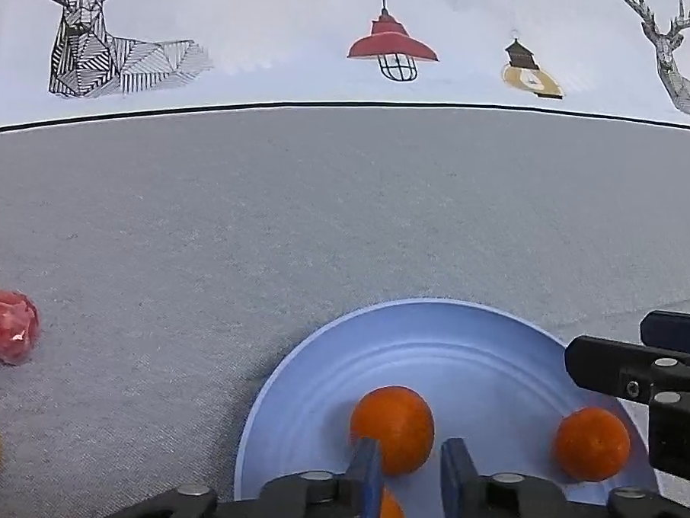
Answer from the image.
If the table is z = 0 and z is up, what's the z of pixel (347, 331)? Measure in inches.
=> 0.9 in
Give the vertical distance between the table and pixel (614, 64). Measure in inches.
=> 0.7 in
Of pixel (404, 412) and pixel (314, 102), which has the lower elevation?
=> pixel (314, 102)
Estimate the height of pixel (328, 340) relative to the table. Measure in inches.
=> 0.9 in
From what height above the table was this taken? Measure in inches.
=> 9.4 in
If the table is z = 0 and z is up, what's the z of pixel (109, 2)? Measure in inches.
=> 1.4 in
